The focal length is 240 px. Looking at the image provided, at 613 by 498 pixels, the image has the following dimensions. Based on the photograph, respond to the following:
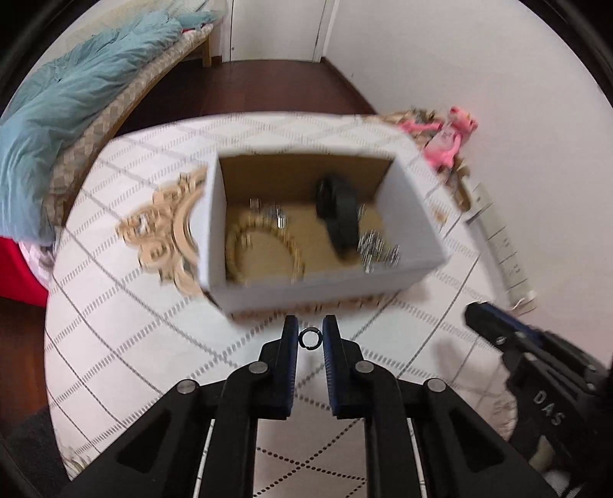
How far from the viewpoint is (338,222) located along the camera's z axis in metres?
0.204

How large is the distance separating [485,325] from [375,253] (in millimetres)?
138

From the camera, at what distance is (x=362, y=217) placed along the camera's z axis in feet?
0.845

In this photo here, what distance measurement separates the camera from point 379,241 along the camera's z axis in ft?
0.803

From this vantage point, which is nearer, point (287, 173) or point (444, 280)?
point (287, 173)

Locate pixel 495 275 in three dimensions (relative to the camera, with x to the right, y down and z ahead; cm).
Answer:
(61.7, 5.0, 59.7)

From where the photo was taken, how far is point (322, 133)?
326 mm

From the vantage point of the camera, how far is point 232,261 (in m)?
0.203

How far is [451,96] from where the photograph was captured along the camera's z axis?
0.608 m

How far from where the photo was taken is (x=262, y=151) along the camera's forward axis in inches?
7.34

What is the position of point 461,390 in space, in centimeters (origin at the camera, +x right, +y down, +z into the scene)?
(16.4, 14.0, 18.4)

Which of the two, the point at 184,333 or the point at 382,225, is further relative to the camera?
the point at 382,225

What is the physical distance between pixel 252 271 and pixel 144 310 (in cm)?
11.2

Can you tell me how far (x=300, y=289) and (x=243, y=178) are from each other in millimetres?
124

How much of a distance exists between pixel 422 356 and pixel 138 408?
27.0cm

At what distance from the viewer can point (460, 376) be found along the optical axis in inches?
7.56

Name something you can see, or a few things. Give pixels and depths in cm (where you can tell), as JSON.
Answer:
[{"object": "small dark ring", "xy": [309, 339]}, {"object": "open cardboard box", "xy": [306, 291], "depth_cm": 16.1}, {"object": "black band", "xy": [338, 214]}, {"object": "beaded necklace", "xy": [264, 245]}, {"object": "quilted white bench", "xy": [126, 337], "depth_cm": 15.9}]

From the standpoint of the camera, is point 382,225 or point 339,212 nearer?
point 339,212
